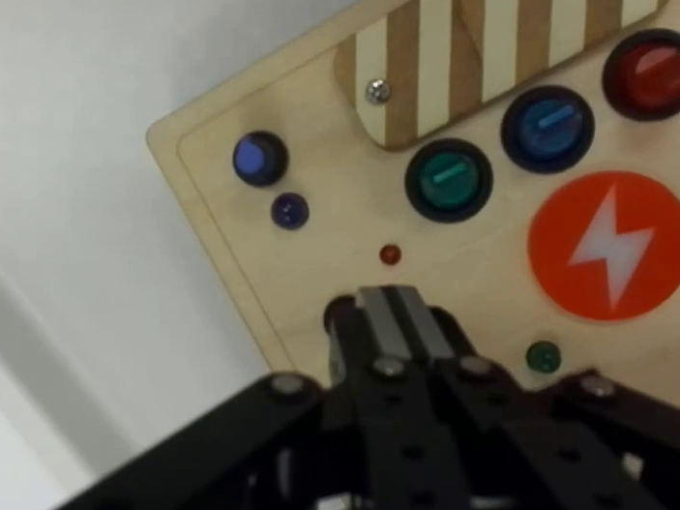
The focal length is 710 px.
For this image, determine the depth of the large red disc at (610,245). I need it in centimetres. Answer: approximately 19.5 centimetres
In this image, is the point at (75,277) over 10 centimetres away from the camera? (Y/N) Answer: Y
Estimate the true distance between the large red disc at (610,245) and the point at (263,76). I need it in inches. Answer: approximately 4.0 inches
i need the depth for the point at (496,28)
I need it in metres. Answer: approximately 0.187 metres
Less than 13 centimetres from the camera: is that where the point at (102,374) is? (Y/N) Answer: N
